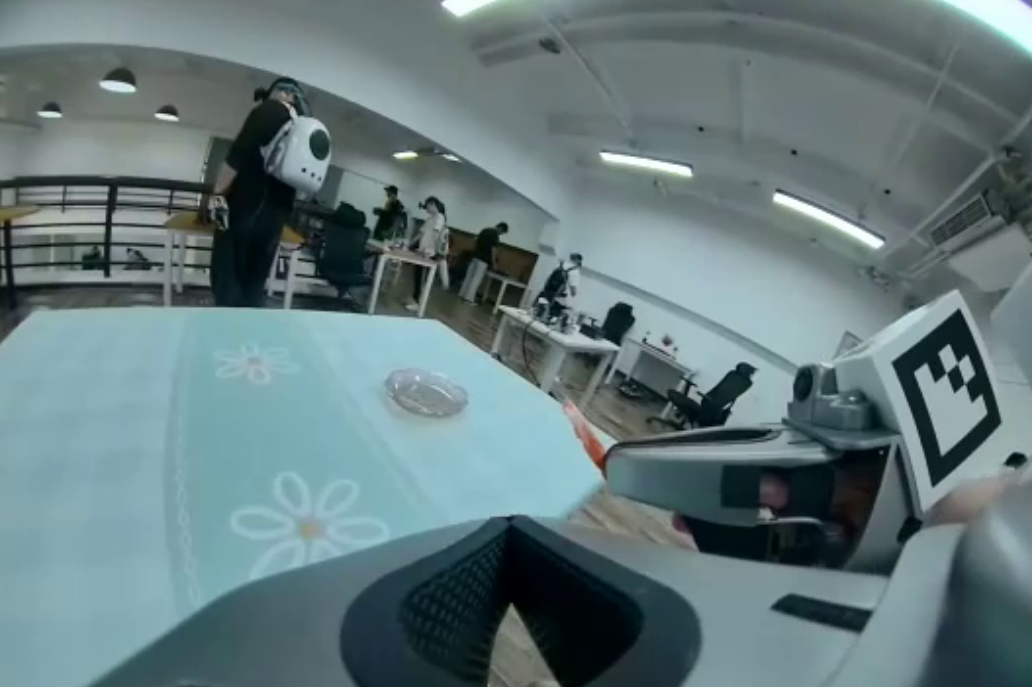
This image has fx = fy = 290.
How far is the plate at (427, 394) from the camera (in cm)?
55.2
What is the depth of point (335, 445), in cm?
36.3
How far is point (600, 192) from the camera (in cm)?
440.1
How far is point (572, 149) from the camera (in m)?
3.989
